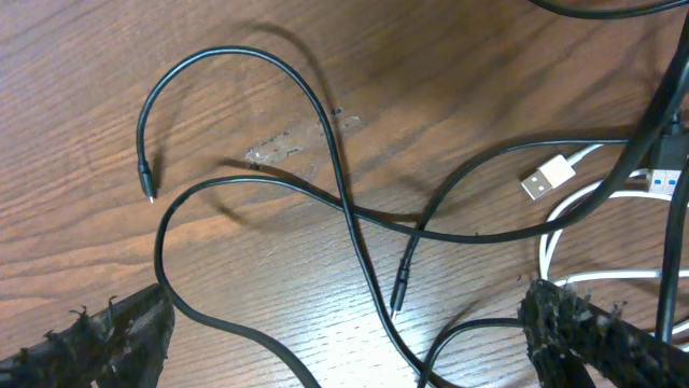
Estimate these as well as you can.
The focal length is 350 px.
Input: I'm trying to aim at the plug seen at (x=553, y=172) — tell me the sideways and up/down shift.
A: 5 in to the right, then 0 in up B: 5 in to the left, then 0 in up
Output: A
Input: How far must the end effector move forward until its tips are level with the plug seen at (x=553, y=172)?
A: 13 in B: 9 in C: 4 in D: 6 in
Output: C
